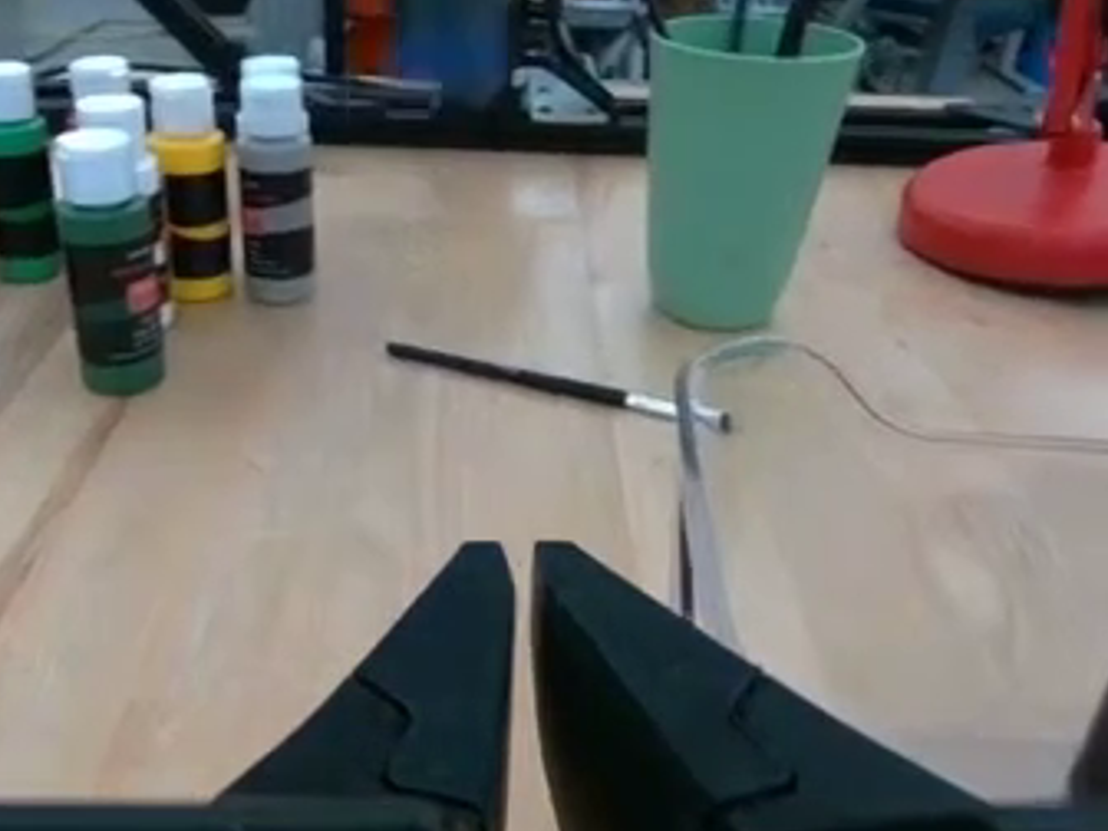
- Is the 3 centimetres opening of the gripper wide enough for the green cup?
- Nope
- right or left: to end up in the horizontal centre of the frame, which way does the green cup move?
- Left
